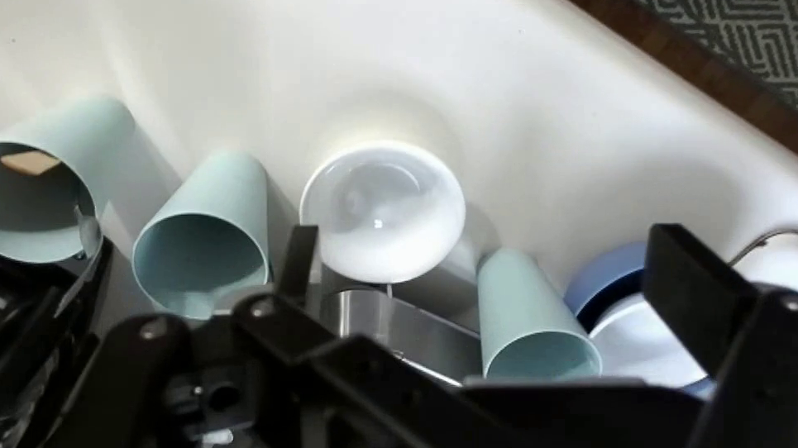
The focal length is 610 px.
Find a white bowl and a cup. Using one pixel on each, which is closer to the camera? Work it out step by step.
White bowl: at (383, 201), depth ~ 52.3 cm
Cup: at (198, 253), depth ~ 45.7 cm
Comparison: 45.7 < 52.3
Closer: cup
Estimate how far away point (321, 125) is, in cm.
49.2
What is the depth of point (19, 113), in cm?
48.2
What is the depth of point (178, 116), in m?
0.486
